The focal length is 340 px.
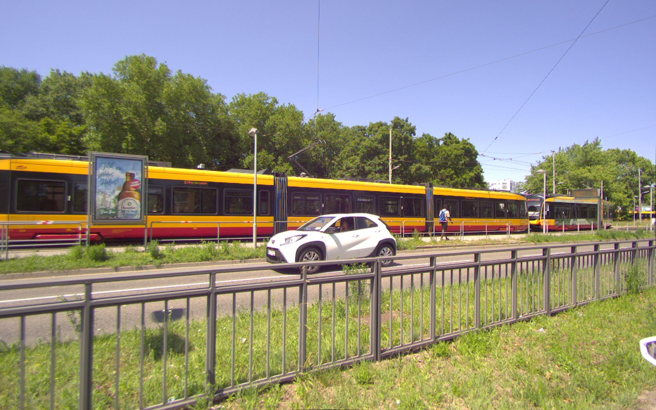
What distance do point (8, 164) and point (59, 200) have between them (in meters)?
1.96

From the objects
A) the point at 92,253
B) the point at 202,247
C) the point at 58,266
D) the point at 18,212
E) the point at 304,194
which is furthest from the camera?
the point at 304,194

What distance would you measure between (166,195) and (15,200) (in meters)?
5.14

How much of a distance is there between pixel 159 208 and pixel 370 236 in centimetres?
1238

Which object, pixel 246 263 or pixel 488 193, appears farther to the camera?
pixel 488 193

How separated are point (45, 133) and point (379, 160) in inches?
1639

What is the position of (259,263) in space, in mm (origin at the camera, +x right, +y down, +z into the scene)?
(-2126, 1603, 10079)

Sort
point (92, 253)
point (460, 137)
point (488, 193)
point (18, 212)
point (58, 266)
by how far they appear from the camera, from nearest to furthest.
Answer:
point (58, 266), point (92, 253), point (18, 212), point (488, 193), point (460, 137)

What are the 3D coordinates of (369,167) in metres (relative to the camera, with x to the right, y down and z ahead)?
(5.58, -5.56, 48.63)

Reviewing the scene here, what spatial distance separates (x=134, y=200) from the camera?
9816mm

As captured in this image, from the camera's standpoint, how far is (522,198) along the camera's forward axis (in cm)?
3004

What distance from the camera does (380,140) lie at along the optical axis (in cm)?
5129

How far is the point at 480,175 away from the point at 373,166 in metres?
27.6

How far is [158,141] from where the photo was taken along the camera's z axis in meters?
45.5

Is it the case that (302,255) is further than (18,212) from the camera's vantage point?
No

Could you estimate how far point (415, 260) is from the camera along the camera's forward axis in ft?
34.0

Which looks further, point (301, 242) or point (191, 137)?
point (191, 137)

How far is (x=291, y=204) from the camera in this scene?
18168 millimetres

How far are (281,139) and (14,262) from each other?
51981 mm

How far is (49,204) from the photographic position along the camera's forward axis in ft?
45.5

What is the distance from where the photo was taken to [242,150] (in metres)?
61.2

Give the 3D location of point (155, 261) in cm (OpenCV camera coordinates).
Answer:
(-482, 144, 928)

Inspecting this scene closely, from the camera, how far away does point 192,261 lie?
974 centimetres
